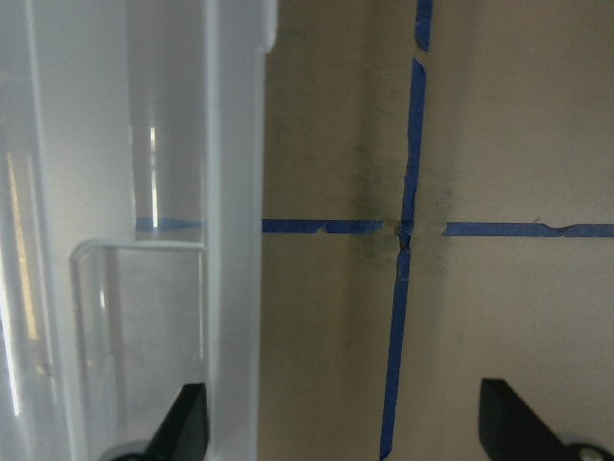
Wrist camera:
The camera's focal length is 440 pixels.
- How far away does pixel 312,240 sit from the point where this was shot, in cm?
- 31.8 cm
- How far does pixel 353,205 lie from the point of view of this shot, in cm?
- 31.3 cm
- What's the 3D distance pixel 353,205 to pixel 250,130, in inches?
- 3.4 in
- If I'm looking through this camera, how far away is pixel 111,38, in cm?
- 27.7 cm
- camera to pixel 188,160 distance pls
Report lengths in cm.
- 30.0 cm
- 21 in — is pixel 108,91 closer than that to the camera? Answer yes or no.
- Yes
